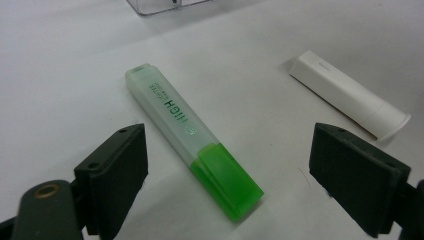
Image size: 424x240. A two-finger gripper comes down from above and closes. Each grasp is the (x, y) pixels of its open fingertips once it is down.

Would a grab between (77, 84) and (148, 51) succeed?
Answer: No

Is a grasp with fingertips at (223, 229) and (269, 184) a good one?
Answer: No

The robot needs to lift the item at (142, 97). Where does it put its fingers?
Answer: [[154, 152], [211, 116]]

